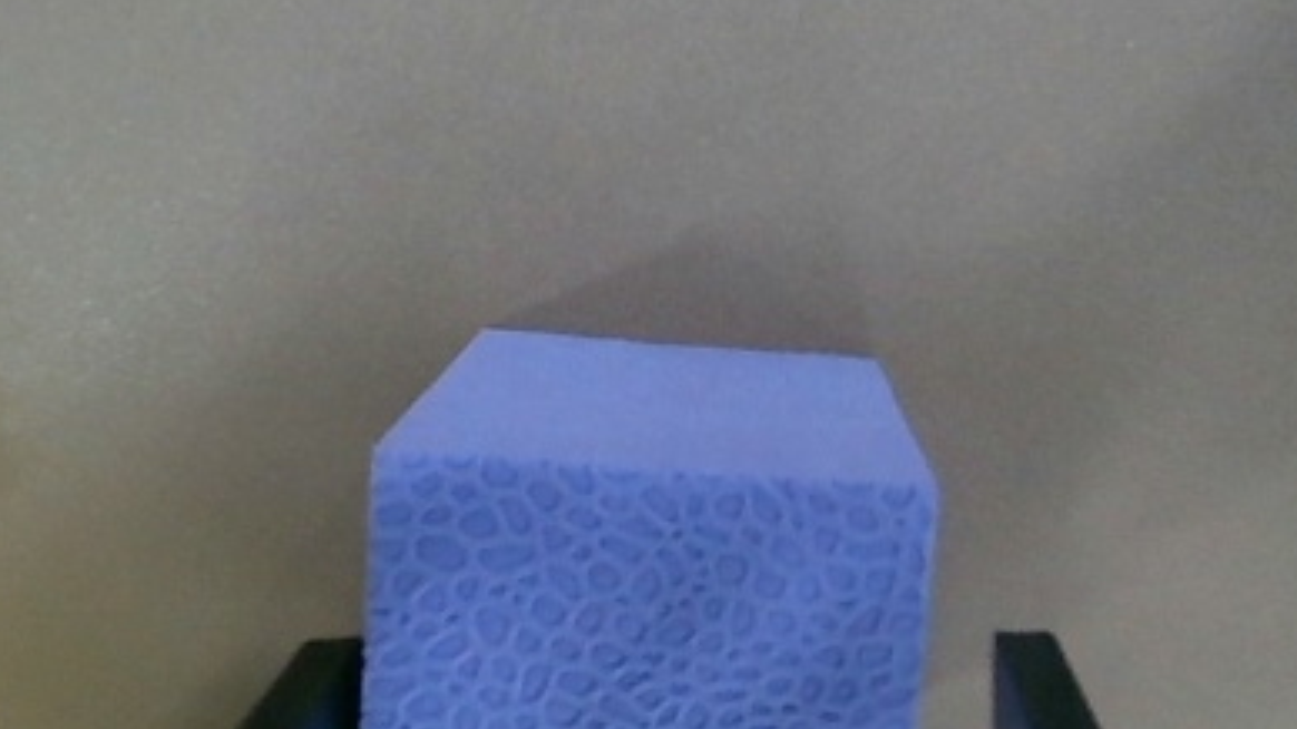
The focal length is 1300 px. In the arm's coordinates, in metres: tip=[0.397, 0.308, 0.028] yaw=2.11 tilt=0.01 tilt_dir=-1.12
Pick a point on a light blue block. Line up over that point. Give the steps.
Light blue block: at (650, 570)
Going straight down, the gripper lands at: (681, 677)
Gap right in the picture ≈ -0.001 m
Gap up in the picture ≈ 0.024 m
Picture right, in the arm's axes = (cos(yaw), sin(yaw)) = (cos(2.11), sin(2.11)) = (-0.513, 0.858)
Picture up, in the arm's axes = (-sin(yaw), cos(yaw)) = (-0.858, -0.513)
Move = gap right × picture right + gap up × picture up = -0.001 × (-0.513, 0.858) + 0.024 × (-0.858, -0.513) = (-0.020, -0.013) m
Target = tip + move = (0.397, 0.308) + (-0.020, -0.013) = (0.377, 0.295) m
Length of the move = √((-0.020)² + (-0.013)²) = 0.024 m
Lined up before moving (within 0.02 m)? 0.024 ≥ 0.02, so no
